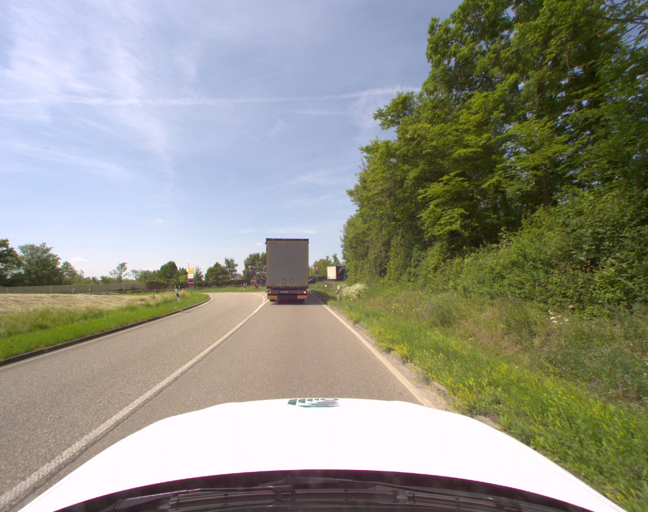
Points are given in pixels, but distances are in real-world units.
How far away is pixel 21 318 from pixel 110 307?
24.7 feet

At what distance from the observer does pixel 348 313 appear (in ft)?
38.4

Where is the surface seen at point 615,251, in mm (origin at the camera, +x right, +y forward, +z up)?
(5414, 6132, 60)

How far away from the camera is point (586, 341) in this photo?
17.1 ft

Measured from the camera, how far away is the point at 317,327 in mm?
9829

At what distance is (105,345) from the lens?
748cm

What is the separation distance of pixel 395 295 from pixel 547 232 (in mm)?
9199

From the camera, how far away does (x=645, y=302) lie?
17.7ft

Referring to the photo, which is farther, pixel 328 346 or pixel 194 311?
pixel 194 311

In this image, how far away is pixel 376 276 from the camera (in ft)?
75.0

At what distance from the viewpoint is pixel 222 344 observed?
23.6 ft

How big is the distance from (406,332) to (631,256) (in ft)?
13.4

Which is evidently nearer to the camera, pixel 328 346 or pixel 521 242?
pixel 328 346

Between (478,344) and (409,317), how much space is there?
4.12 meters

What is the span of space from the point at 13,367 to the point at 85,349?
147cm

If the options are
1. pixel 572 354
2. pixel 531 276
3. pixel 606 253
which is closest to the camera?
pixel 572 354

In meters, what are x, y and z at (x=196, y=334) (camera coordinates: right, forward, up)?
(-3.74, 8.79, -2.27)

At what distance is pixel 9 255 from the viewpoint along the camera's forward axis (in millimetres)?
46674

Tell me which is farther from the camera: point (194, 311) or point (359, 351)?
point (194, 311)

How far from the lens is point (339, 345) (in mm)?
7110

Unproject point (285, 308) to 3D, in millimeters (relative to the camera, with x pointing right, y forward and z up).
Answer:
(-2076, 16385, -2778)

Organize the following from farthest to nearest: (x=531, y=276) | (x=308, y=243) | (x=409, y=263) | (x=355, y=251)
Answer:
1. (x=355, y=251)
2. (x=308, y=243)
3. (x=409, y=263)
4. (x=531, y=276)

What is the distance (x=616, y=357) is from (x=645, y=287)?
2.24m
